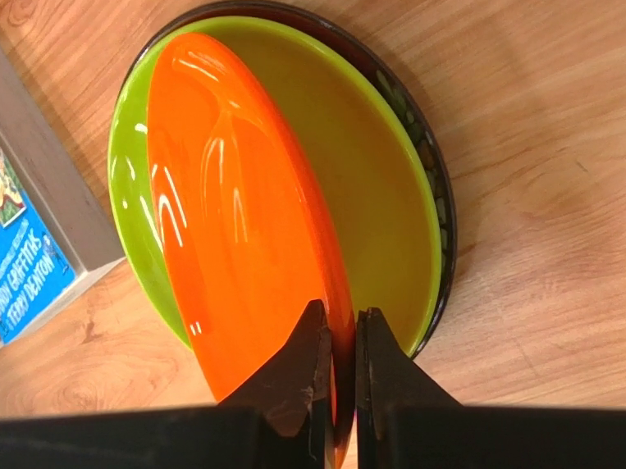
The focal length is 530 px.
The camera is separated from the dark red plate at (439, 206) by 16.5 centimetres.
Between pixel (490, 361) and the green plate at (381, 181), the one more in the foreground is the green plate at (381, 181).
From the viewpoint, pixel (129, 29) is farther than the orange plate at (239, 206) by approximately 7.3 centimetres.
In this image, the depth of pixel (92, 15) is roughly 24.5 centimetres.
The green plate at (381, 181) and the dark red plate at (439, 206) are 2.0 centimetres apart.
The estimated depth of pixel (561, 291) from the camera is 17.5 centimetres.
